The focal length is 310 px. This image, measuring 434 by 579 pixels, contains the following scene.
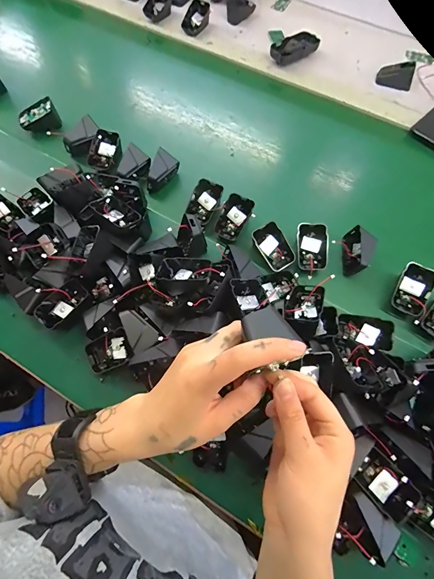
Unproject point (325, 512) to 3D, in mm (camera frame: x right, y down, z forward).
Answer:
(76, 156, 218)

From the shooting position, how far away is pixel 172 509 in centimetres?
36.5

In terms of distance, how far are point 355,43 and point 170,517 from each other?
0.960m

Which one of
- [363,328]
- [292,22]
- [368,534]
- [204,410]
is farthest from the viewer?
[292,22]

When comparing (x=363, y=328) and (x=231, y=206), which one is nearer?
(x=363, y=328)

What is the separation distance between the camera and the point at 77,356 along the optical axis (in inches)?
16.79

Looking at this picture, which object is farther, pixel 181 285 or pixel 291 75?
pixel 291 75

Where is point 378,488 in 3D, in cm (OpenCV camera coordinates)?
(18.3, 22.4, 35.2)

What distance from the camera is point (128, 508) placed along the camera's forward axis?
335 millimetres

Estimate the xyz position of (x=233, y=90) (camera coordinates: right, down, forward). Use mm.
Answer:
(38, -454, 709)

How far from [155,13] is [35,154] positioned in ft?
1.426

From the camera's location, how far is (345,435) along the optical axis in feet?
0.799

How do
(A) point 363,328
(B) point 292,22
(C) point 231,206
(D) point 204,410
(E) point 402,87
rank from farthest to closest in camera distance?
(B) point 292,22 → (E) point 402,87 → (C) point 231,206 → (A) point 363,328 → (D) point 204,410

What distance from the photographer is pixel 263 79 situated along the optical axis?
654 millimetres

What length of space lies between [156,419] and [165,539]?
0.586 ft

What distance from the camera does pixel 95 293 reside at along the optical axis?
44.9 cm

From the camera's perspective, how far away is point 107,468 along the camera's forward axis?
28.9 cm

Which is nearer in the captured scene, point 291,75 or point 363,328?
point 363,328

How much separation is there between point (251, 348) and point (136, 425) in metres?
0.125

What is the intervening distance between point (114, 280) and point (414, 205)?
628 millimetres

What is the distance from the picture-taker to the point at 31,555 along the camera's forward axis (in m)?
0.200

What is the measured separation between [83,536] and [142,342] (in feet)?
0.643

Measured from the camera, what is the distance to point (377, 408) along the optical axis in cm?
34.9
